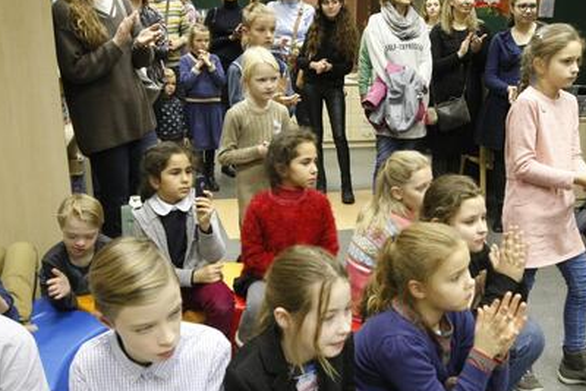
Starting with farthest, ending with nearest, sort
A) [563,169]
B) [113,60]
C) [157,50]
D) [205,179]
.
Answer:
[205,179] > [157,50] > [113,60] > [563,169]

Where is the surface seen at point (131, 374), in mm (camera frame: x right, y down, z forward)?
(-317, 355, 1247)

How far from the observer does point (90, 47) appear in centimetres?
253

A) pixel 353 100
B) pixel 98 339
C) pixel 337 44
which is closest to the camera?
pixel 98 339

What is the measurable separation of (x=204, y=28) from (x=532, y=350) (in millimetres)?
3603

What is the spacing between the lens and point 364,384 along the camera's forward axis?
1447mm

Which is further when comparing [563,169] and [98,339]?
[563,169]

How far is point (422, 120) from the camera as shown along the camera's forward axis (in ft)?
11.9

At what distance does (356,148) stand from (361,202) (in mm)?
2118

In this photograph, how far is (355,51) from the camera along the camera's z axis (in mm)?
4045

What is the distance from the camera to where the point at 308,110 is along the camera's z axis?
4176 millimetres

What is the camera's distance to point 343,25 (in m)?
3.96

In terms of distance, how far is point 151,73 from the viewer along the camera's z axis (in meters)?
3.11

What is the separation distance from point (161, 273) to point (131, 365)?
7.5 inches

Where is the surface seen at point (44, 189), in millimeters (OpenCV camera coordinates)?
(-1015, -22, 2664)

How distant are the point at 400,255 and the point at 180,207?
102 cm

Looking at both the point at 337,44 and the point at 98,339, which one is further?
the point at 337,44

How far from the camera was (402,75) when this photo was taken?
3509 mm

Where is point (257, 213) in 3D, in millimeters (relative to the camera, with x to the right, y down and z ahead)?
(-127, 66, 2281)

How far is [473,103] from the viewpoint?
3984 mm

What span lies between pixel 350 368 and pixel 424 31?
268 centimetres

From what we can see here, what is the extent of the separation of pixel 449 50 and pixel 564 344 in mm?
2140

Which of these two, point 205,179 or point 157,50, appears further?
point 205,179
